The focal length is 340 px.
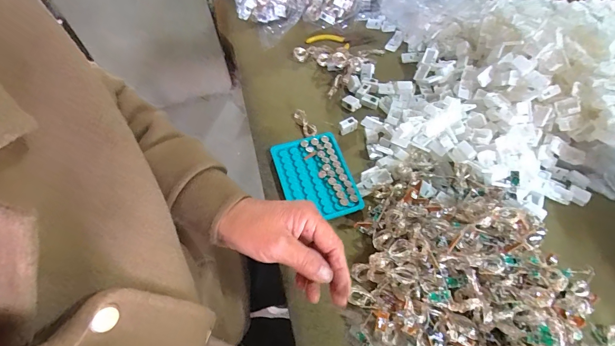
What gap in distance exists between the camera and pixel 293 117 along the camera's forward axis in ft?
1.695

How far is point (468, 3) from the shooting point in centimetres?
50.2

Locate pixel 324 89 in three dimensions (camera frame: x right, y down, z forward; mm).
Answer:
(29, -135, 545)

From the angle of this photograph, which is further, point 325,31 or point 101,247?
point 325,31

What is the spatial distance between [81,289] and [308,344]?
0.236 meters

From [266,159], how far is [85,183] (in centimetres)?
28.0

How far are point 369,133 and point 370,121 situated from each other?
0.020 metres

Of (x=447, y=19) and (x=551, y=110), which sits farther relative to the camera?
(x=447, y=19)

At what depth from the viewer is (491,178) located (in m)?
0.418

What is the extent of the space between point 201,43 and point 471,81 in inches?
38.14

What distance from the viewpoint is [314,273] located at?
0.296m

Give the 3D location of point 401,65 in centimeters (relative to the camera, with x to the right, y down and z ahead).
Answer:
(16.4, -18.5, 57.9)

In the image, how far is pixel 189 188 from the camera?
0.312 meters

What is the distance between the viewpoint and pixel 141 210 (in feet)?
0.757

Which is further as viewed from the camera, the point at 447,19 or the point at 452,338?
the point at 447,19

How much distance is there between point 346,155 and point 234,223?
0.231m

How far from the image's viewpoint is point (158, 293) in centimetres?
22.7

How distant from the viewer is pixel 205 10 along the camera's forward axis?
1100mm

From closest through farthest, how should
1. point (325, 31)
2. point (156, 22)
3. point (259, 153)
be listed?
1. point (259, 153)
2. point (325, 31)
3. point (156, 22)

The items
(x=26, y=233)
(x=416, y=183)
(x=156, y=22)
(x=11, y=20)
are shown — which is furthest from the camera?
(x=156, y=22)

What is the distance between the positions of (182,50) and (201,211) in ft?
3.421

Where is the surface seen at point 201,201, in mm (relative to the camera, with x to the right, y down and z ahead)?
(-95, 26, 308)

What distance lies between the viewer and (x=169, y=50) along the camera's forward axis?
117.5cm
